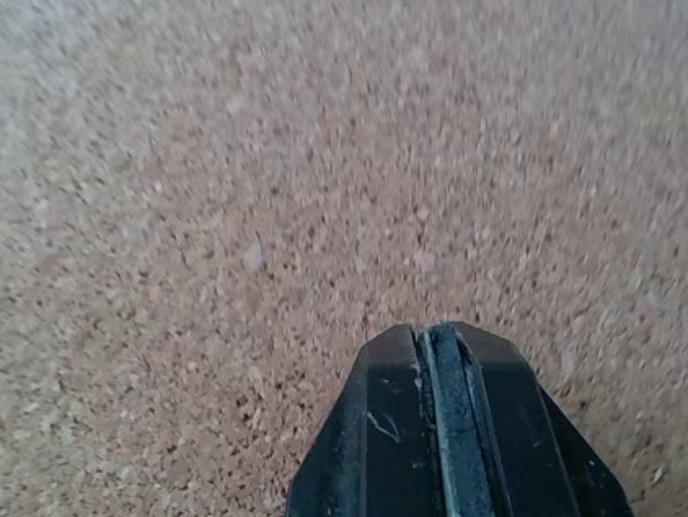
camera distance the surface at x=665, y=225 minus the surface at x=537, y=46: -2.4 centimetres
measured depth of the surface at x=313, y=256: 12.6 centimetres
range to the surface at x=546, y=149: 13.7 centimetres
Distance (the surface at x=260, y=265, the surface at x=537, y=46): 8.4 centimetres
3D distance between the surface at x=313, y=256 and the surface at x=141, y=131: 4.9 centimetres
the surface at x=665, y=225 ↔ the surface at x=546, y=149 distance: 2.9 centimetres
